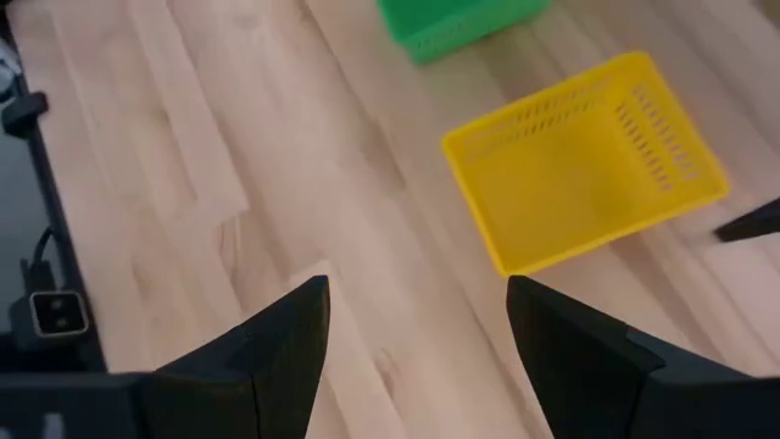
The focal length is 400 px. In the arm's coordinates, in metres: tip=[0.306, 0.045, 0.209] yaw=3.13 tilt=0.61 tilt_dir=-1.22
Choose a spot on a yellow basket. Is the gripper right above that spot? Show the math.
Yellow basket: at (586, 164)
Spot straight below the gripper: (463, 300)
Error right in the image ≈ 0.102 m
Error up in the image ≈ 0.108 m
Image right, in the arm's axes = (cos(yaw), sin(yaw)) = (cos(3.13), sin(3.13)) = (-1.000, 0.012)
Image up, in the arm's axes = (-sin(yaw), cos(yaw)) = (-0.012, -1.000)
Move = error right × image right + error up × image up = 0.102 × (-1.000, 0.012) + 0.108 × (-0.012, -1.000) = (-0.103, -0.107) m
New position = tip + move = (0.306, 0.045) + (-0.103, -0.107) = (0.203, -0.062) m
Distance to move = √((-0.103)² + (-0.107)²) = 0.149 m
Lined up (within 0.02 m)? 0.149 ≥ 0.02, so no
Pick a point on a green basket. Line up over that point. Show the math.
Green basket: at (434, 26)
Spot straight below the gripper: (463, 300)
Error right in the image ≈ -0.012 m
Error up in the image ≈ 0.211 m
Image right, in the arm's axes = (cos(yaw), sin(yaw)) = (cos(3.13), sin(3.13)) = (-1.000, 0.012)
Image up, in the arm's axes = (-sin(yaw), cos(yaw)) = (-0.012, -1.000)
Move = error right × image right + error up × image up = -0.012 × (-1.000, 0.012) + 0.211 × (-0.012, -1.000) = (0.009, -0.211) m
New position = tip + move = (0.306, 0.045) + (0.009, -0.211) = (0.315, -0.166) m
Distance to move = √(0.009² + (-0.211)²) = 0.211 m
Lined up before the move (within 0.02 m)? 0.211 ≥ 0.02, so no
